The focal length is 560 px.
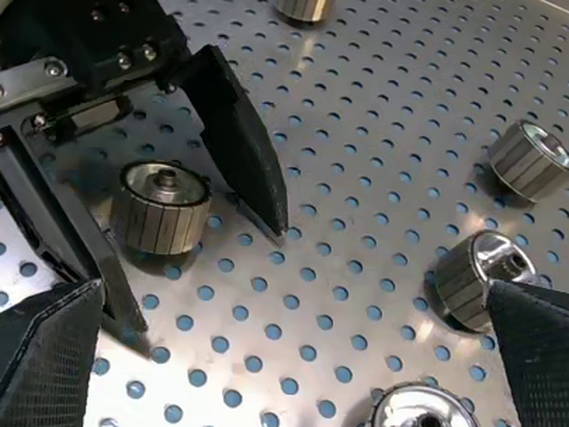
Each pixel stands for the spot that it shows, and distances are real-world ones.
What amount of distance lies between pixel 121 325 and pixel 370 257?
0.370ft

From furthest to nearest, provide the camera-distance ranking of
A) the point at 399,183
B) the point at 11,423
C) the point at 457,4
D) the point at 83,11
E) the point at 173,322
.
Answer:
the point at 457,4
the point at 399,183
the point at 173,322
the point at 83,11
the point at 11,423

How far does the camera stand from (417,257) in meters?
0.251

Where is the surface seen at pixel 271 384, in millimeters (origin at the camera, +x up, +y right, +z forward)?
(-62, -5, 199)

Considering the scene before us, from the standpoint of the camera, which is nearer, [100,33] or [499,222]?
[100,33]

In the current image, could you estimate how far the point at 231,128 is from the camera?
0.220 m

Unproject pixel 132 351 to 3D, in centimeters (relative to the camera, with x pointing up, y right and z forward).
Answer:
(-5.0, -5.4, 19.1)

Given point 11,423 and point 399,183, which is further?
point 399,183

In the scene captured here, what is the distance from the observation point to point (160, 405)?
18.3 centimetres

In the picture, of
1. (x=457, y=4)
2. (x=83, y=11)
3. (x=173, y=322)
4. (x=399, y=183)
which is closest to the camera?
(x=83, y=11)

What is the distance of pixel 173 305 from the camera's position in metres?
0.206

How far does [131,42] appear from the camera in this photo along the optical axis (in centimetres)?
18.1

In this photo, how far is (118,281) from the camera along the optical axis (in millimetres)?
173

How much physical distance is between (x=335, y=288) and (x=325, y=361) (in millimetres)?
33

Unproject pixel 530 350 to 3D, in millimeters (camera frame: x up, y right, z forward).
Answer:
(-22, 39, 91)

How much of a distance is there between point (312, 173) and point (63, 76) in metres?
0.128

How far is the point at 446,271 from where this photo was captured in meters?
0.235

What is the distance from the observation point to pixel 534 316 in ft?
0.298

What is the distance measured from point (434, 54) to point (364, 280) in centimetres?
17.2

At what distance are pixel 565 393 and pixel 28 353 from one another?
0.245 feet

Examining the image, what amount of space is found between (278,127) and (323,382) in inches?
5.06

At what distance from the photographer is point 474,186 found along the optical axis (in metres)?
0.286

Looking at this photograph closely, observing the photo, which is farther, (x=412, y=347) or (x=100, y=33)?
(x=412, y=347)
